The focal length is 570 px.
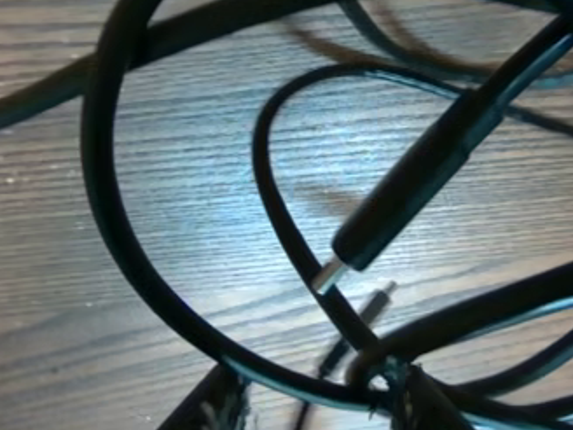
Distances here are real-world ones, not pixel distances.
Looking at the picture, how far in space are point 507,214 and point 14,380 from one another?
0.23 m

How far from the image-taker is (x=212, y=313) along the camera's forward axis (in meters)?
0.25

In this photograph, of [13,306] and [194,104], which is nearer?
[194,104]

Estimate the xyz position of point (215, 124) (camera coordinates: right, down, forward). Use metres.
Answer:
(-0.024, -0.031, 0.195)

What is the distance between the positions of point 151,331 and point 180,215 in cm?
6.6

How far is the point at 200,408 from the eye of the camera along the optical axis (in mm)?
77

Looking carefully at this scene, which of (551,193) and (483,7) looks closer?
(483,7)

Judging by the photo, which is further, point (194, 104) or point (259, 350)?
point (259, 350)

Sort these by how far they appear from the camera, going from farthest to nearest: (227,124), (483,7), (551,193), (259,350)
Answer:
(259,350), (551,193), (227,124), (483,7)

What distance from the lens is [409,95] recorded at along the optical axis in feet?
0.62

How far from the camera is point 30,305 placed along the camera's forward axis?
24.5cm

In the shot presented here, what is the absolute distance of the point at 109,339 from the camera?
259 millimetres

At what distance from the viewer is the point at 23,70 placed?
0.18 metres

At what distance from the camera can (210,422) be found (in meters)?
0.07

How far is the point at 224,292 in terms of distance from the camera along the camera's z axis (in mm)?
244

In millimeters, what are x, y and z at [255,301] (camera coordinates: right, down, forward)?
(-13, 37, 248)

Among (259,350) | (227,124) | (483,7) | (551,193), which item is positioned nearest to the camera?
(483,7)

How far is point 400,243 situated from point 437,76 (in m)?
0.07

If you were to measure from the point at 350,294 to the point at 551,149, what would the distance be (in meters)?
0.10

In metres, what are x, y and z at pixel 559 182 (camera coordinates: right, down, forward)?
(0.106, -0.013, 0.213)

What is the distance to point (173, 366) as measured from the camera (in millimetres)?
272

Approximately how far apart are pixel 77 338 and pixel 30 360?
2.7 centimetres

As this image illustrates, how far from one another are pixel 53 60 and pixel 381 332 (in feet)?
0.58
